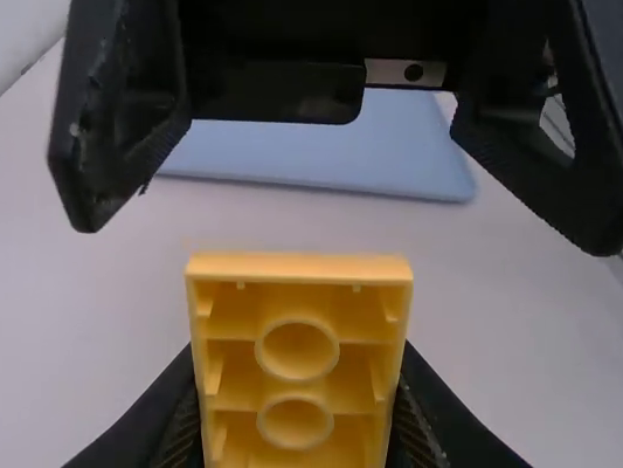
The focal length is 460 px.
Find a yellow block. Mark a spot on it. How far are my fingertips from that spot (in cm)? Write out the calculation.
Where the fingertips would meet: at (295, 357), depth ≈ 9.5 cm
Yellow block: at (299, 332), depth ≈ 7.6 cm
Ahead = object depth - fingertip depth = 7.6 - 9.5 = -1.9 cm
Right of the fingertips ≈ 0.1 cm
Down from the fingertips ≈ -1.1 cm
Distance = √(ahead² + right² + down²) = √((-1.9)² + 0.1² + (-1.1)²) = 2.2 cm
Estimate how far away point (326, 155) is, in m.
0.526
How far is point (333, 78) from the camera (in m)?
0.128
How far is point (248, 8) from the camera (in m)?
0.119
